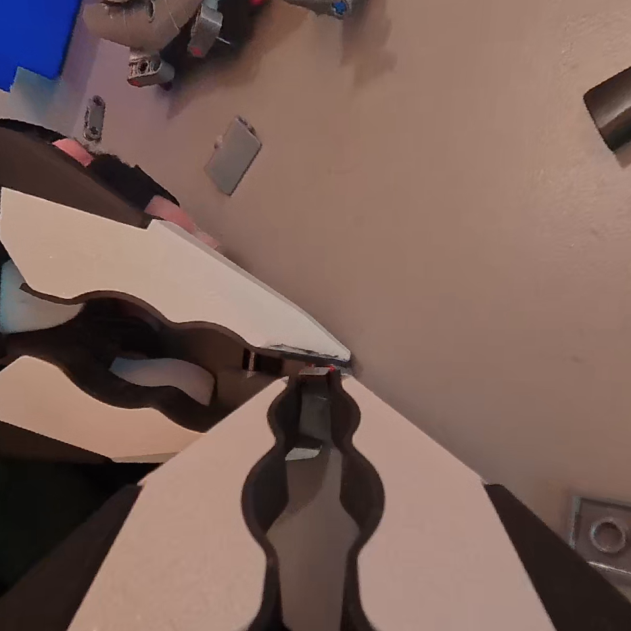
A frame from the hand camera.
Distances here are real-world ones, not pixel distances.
The distance separating pixel (512, 522) and pixel (30, 55) is roughly forty-three centimetres.
In camera coordinates, pixel (30, 55) has a depth of forty centimetres.
Judging by eye, pixel (392, 300) is sixteen centimetres from the camera.
As for pixel (54, 581) and pixel (272, 248), the farther away is pixel (272, 248).
